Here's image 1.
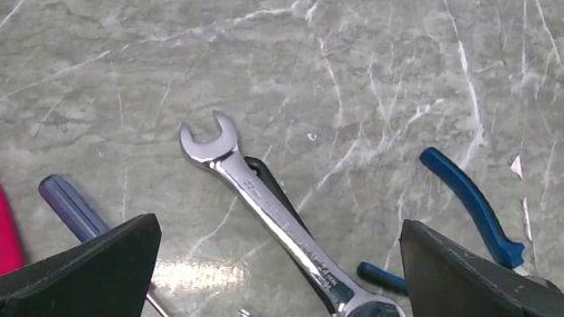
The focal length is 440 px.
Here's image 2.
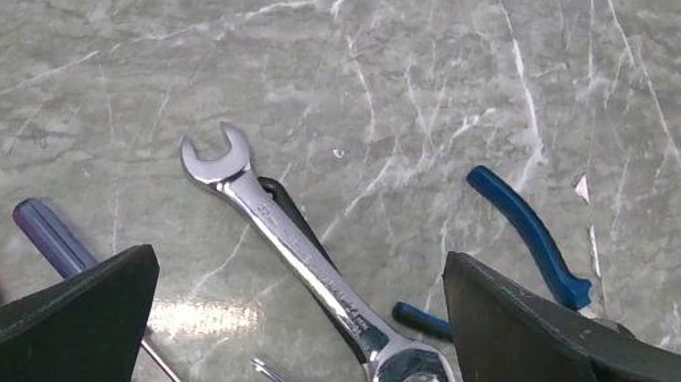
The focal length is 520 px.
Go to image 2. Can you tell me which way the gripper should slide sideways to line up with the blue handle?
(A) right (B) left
(A) right
